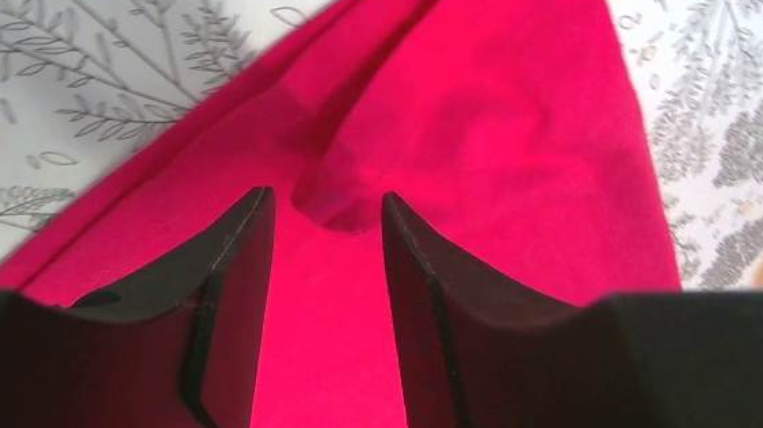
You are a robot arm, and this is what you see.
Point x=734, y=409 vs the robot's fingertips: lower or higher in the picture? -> Point x=734, y=409 is lower in the picture.
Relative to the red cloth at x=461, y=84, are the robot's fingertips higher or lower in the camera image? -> The robot's fingertips are lower in the camera image.
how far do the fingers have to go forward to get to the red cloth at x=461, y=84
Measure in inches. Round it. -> Something like 2 in.
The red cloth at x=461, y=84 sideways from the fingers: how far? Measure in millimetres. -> Around 46 mm to the right.
